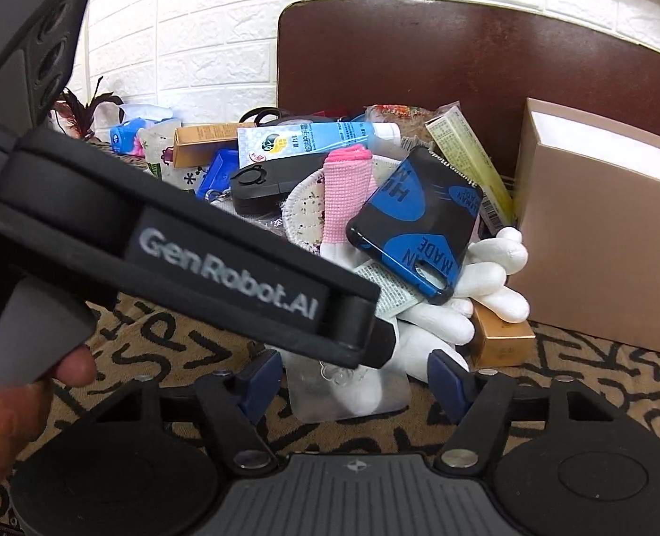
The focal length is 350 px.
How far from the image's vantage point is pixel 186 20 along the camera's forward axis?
509 mm

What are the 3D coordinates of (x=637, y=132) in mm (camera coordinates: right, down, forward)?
(365, -168, 279)

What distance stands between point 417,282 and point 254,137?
0.19 m

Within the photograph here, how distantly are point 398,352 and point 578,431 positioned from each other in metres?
0.12

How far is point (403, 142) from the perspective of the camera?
11.44 inches

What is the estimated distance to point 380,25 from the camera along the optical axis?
1.264 ft

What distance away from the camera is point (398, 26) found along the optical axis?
0.38 meters

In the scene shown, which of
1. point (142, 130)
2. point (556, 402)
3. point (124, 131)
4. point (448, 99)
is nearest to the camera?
point (556, 402)

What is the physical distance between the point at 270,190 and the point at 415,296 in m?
0.12

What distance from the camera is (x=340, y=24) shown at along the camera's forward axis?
407 mm

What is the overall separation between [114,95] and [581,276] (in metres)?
0.89

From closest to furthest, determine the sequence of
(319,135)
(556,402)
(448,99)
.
(556,402) → (319,135) → (448,99)

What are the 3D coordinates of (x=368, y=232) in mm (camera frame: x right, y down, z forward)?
(20, -19, 185)

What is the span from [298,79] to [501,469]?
21.23 inches

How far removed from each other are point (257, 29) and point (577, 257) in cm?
55.5

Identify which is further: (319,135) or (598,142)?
(598,142)

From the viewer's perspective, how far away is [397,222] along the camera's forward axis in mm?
198

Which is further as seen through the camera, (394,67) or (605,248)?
(394,67)

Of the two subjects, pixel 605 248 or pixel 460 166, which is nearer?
pixel 605 248

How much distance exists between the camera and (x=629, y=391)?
0.484 feet

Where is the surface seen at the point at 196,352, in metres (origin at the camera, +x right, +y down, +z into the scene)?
(-0.078, 0.048, 0.191)

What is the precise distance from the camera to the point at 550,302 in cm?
19.8

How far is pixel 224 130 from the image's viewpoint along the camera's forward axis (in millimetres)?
305
